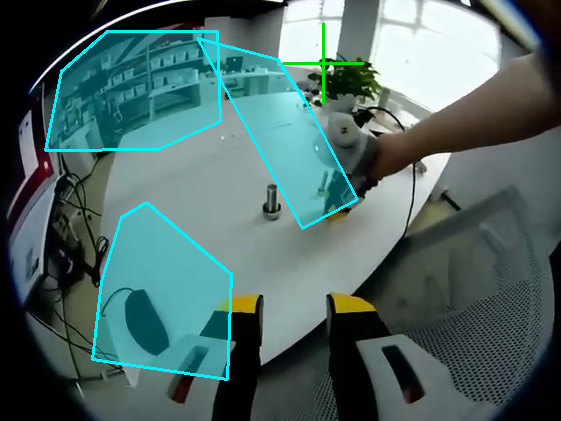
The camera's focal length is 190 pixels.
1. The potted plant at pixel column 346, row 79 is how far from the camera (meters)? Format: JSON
{"value_m": 0.771}
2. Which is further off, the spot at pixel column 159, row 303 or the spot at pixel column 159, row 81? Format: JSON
{"value": "spot at pixel column 159, row 81"}
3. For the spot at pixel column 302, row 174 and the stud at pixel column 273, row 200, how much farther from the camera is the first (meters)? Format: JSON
{"value_m": 0.134}
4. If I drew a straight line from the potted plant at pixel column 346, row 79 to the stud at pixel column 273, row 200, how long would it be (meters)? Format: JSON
{"value_m": 0.885}
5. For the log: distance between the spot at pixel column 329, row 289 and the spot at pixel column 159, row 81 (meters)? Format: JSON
{"value_m": 5.973}
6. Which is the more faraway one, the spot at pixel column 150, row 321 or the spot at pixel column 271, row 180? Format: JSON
{"value": "spot at pixel column 271, row 180"}
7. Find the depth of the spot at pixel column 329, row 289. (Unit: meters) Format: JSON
{"value_m": 0.267}
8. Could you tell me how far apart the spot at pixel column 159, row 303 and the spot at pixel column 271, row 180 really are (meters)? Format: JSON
{"value_m": 0.350}
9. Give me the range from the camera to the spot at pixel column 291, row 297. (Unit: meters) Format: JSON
{"value_m": 0.255}
